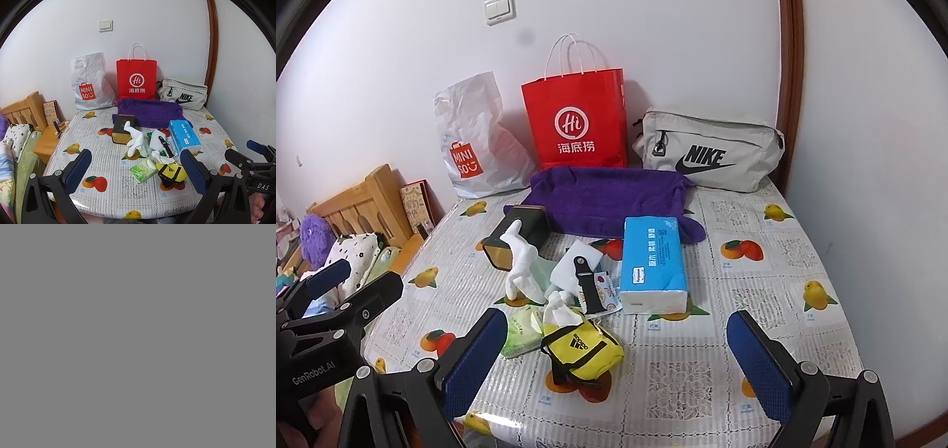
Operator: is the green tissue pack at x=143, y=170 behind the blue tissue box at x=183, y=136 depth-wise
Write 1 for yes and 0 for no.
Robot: 0
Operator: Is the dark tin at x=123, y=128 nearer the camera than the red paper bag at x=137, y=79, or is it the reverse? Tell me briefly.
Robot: The dark tin, by the look of it.
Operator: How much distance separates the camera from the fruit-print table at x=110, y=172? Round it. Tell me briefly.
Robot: Roughly 12 in.
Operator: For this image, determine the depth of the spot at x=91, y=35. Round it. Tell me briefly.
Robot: 19 in or so.
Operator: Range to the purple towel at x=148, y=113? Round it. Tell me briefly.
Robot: Approximately 23 in.
